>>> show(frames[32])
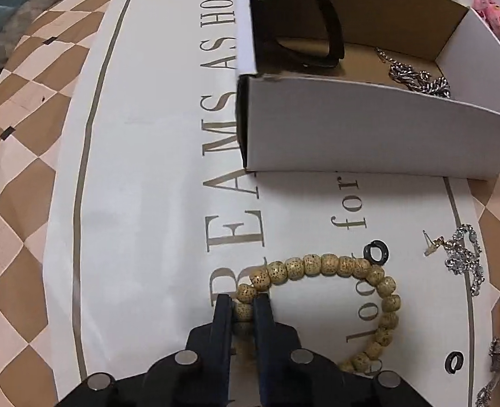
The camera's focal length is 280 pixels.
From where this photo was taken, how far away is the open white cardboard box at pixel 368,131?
0.107 m
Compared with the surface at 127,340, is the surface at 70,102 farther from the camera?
yes
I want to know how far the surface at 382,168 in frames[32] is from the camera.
0.141 m
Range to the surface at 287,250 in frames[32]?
0.133 m
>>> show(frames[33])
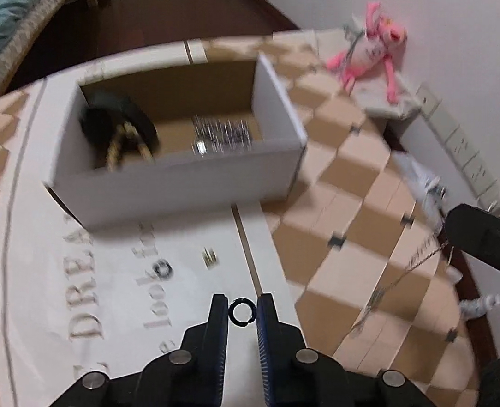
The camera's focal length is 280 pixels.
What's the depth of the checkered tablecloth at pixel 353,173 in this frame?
0.265 m
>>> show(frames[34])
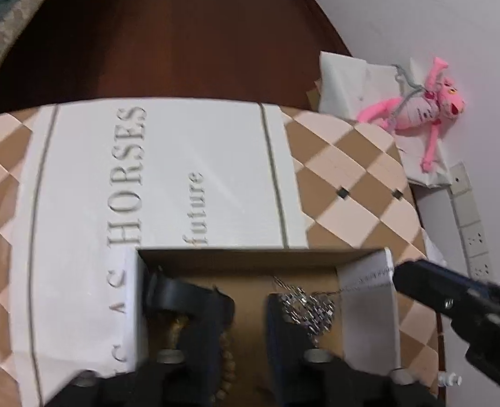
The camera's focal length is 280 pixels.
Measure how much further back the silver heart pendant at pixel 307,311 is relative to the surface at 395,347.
0.061 m
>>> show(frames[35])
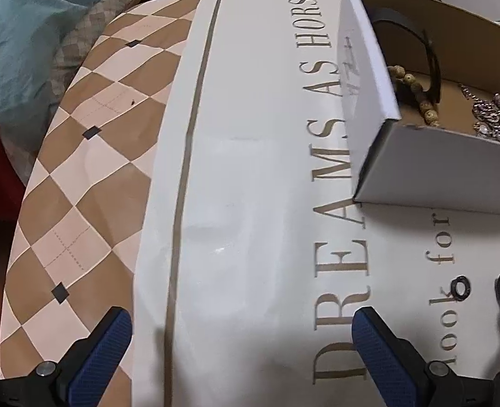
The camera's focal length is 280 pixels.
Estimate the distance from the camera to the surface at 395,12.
0.120 m
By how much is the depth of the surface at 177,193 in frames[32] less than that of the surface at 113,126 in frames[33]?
0.108 m
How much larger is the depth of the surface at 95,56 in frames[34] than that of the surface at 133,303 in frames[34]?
0.682 m
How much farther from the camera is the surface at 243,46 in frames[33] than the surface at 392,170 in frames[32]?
0.228 m
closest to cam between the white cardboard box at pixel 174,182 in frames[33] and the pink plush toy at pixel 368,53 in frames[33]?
the white cardboard box
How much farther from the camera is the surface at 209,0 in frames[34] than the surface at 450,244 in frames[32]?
0.967 m
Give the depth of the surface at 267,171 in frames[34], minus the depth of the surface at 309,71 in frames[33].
-0.081 m
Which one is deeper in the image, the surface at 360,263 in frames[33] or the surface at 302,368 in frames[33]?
the surface at 360,263 in frames[33]
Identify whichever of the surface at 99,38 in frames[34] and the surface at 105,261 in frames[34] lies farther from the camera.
the surface at 99,38 in frames[34]
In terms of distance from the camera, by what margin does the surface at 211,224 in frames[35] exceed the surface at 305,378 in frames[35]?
0.036 m
